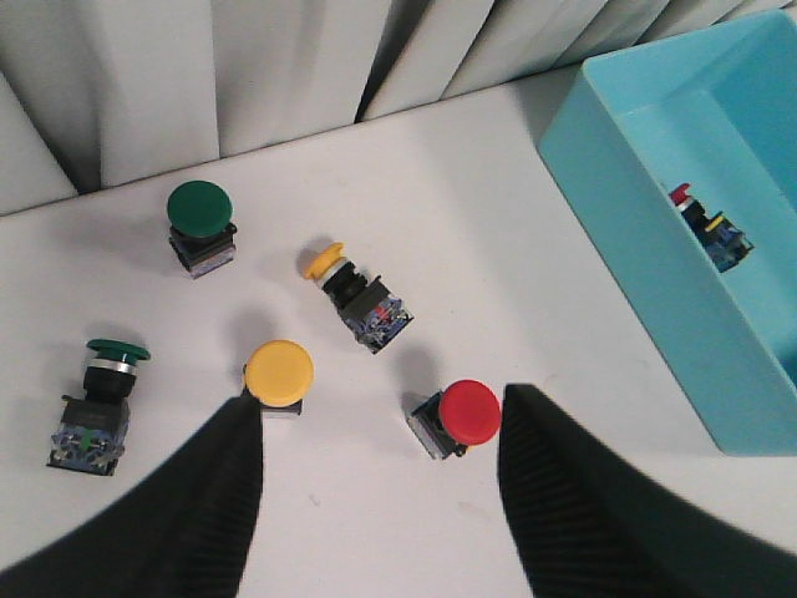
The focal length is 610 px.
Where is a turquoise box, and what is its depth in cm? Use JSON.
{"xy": [695, 106], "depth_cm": 59.8}
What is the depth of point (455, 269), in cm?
48.0
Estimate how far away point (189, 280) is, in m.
0.43
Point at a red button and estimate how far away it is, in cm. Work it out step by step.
Position in the image: (468, 404)
Edge pixels: (447, 389), (492, 435)
Size in the image = sqrt((492 - 447)^2 + (435 - 389)^2) = 64 px
Real size: about 3.8 cm
Depth = focal length * real size / size in the image = 610 * 3.8 / 64 = 36.2 cm
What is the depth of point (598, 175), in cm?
47.5
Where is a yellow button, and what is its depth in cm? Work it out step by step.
Position in the image: (278, 374)
Edge pixels: (253, 352), (305, 393)
Size in the image = sqrt((305 - 253)^2 + (393 - 352)^2) = 66 px
Real size: about 3.7 cm
Depth = focal length * real size / size in the image = 610 * 3.7 / 66 = 34.2 cm
